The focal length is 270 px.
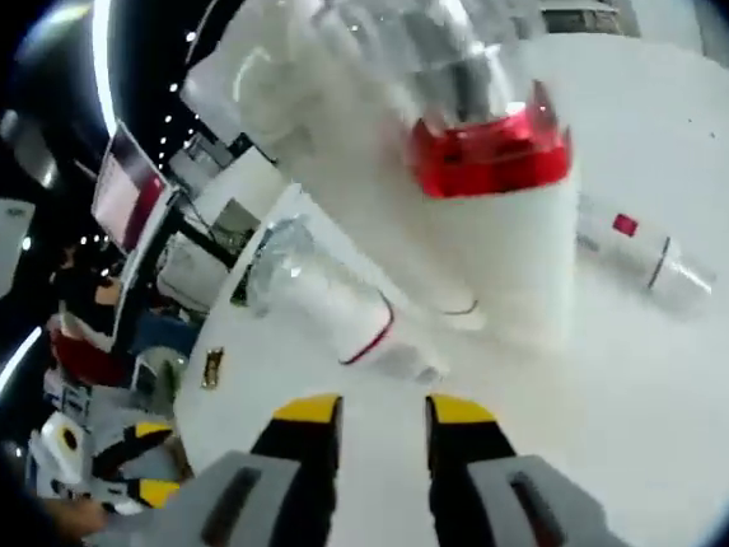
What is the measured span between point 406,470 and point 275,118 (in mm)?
181

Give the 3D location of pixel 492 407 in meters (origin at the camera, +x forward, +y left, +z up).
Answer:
(0.121, -0.070, -0.074)

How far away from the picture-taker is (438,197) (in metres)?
0.060

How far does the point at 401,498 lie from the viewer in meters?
0.117

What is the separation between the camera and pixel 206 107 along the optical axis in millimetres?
3329

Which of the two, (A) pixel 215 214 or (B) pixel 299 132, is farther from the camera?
(A) pixel 215 214

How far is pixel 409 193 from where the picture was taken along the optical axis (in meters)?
0.071

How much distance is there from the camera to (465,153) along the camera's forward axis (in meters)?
0.045

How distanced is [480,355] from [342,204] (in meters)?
0.119

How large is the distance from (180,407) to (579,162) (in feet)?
2.157

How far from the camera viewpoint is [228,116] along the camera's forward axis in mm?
3478

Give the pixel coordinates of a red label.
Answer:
(625, 224)

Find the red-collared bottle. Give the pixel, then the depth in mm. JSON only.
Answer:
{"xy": [484, 183], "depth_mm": 47}

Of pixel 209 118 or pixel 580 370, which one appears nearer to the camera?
pixel 580 370

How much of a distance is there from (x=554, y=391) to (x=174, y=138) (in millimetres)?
5925

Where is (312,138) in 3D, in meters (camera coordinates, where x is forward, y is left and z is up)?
(0.065, 0.015, 0.037)

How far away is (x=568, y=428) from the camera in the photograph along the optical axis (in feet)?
0.290

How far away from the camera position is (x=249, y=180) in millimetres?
1787
